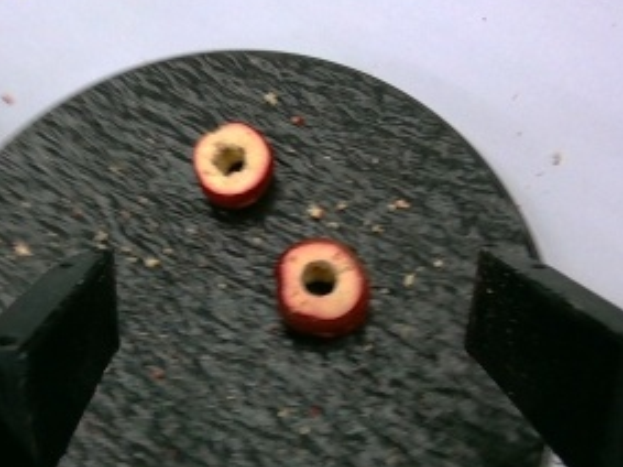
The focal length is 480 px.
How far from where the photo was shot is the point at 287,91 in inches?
7.45

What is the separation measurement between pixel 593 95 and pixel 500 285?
0.153m

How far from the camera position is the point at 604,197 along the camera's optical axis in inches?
7.43

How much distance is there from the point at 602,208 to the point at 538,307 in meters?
0.124

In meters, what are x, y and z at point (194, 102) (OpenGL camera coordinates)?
(-0.048, 0.053, -0.190)

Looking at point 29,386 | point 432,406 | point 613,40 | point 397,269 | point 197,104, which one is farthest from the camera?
point 613,40

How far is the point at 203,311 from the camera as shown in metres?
0.161

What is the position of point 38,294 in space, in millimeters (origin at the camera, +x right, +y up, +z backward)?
(-45, -10, -73)

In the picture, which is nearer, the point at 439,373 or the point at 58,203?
the point at 439,373

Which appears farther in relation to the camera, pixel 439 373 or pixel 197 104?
pixel 197 104

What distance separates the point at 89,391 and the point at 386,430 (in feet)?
0.300

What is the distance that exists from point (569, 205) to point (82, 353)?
0.573 ft

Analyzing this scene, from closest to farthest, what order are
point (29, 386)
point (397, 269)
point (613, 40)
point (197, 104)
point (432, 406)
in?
point (29, 386), point (432, 406), point (397, 269), point (197, 104), point (613, 40)

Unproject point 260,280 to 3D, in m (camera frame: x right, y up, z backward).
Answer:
(-0.018, -0.016, -0.166)

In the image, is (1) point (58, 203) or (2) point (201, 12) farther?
(2) point (201, 12)

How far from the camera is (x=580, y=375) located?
0.076m

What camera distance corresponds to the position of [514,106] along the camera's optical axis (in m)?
0.207

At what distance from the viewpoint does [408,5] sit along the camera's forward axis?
0.234 metres

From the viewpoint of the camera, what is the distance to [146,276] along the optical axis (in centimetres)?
16.6

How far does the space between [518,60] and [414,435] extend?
164mm

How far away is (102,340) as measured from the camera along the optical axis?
0.086 meters

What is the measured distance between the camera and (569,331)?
0.078 m
